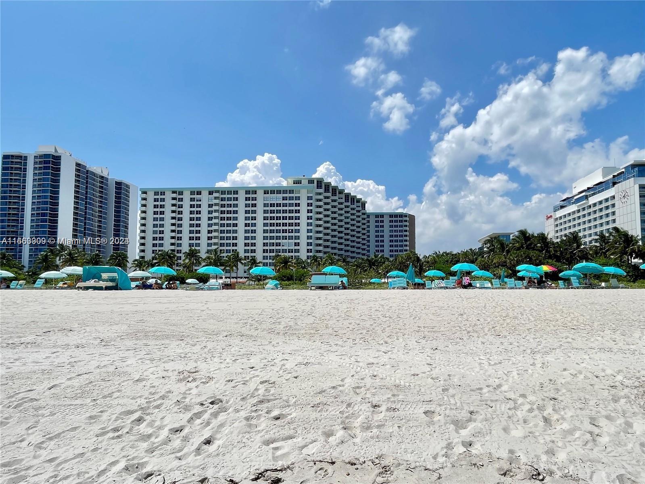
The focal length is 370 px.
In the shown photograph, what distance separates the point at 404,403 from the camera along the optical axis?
4.98 meters

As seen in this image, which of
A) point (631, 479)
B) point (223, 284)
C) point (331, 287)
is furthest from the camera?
point (223, 284)

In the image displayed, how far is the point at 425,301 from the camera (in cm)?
1622

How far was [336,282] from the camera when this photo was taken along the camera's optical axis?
104ft

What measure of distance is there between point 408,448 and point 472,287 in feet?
101

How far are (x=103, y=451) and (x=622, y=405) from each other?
21.0ft

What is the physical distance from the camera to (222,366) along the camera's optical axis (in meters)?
6.50

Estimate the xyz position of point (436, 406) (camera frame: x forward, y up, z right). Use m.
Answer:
(4.88, -2.18, 1.51)

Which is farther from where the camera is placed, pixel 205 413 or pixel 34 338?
pixel 34 338

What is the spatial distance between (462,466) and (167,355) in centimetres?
565

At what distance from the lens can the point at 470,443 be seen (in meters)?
4.00

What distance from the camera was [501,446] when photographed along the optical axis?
3.96 meters

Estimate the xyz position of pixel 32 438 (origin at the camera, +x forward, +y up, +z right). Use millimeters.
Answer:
(4062, -2172, -3204)

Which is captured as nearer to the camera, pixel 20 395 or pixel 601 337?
pixel 20 395

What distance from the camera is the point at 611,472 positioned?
351cm

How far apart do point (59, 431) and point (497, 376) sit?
6.14 meters

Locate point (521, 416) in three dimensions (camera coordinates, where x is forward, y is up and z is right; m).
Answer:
(4.61, -2.19, 2.49)

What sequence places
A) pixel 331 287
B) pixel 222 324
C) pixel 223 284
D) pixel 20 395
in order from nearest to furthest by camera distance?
pixel 20 395, pixel 222 324, pixel 331 287, pixel 223 284

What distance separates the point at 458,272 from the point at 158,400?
2015 inches

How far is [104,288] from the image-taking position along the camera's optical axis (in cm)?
2817

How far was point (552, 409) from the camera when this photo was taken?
15.9ft

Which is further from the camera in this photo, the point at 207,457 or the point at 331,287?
the point at 331,287

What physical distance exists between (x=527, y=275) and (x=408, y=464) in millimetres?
37520
